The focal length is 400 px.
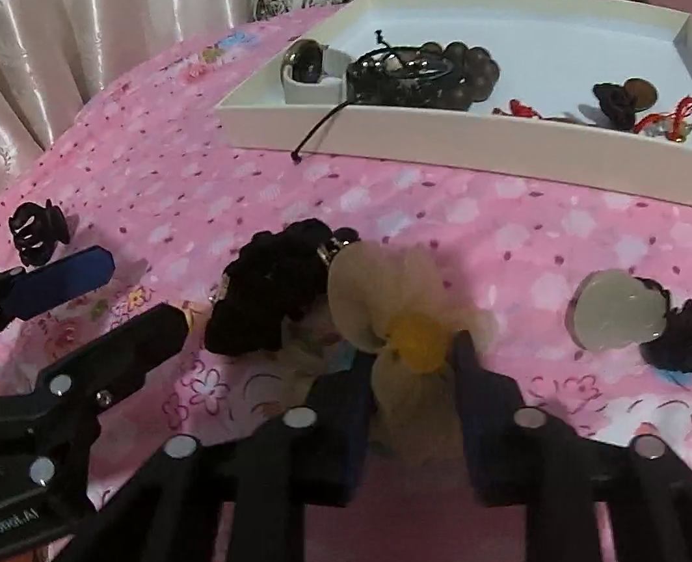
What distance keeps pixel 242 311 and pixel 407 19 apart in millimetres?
355

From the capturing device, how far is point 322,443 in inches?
3.10

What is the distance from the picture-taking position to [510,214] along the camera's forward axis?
16.1 cm

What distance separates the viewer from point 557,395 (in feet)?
0.363

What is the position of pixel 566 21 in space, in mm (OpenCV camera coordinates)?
(193, -234, 265)

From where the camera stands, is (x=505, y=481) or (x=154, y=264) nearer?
(x=505, y=481)

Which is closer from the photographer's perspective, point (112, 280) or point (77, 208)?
point (112, 280)

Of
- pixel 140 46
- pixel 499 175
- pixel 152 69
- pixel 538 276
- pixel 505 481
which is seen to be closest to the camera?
pixel 505 481

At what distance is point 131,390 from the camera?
0.340ft

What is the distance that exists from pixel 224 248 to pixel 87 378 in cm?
11.3

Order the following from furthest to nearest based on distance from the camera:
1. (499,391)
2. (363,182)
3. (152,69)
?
(152,69), (363,182), (499,391)

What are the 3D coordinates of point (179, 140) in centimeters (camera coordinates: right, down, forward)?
(-14.0, -10.9, 29.5)

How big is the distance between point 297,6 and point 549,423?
78.2 centimetres

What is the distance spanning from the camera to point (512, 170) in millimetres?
173

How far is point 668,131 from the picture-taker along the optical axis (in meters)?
0.152

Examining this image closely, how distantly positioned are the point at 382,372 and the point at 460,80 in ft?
0.609

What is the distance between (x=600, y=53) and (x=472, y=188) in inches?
7.69

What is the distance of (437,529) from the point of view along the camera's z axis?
0.321ft

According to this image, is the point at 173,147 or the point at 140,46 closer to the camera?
the point at 173,147

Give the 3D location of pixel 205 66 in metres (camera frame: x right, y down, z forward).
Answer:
(-0.170, -0.235, 0.390)

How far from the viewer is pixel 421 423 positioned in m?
0.109

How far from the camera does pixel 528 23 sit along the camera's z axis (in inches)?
11.10

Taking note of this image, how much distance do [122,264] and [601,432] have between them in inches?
9.66
